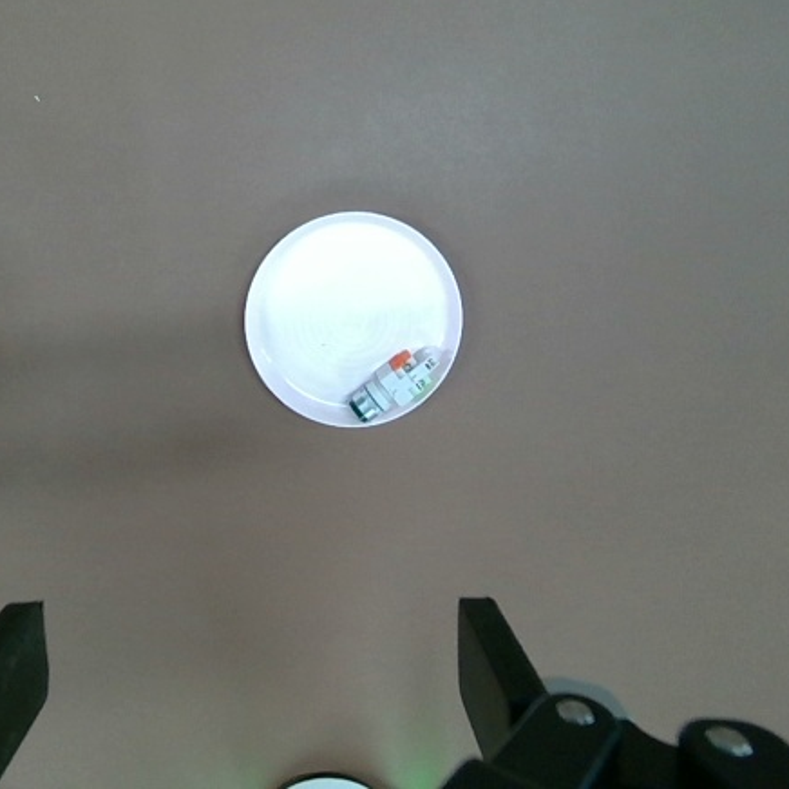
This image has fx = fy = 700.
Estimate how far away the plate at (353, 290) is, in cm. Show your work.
Physical span ≈ 18.6 cm
Edge pixels: (245, 319), (462, 319)
Span in pixels = 462 − 245 = 217 px
Depth = focal length × physical span / span in pixels = 700 × 18.6 / 217 = 60.0 cm
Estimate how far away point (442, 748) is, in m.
0.696
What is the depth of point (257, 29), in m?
0.568
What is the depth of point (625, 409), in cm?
62.6
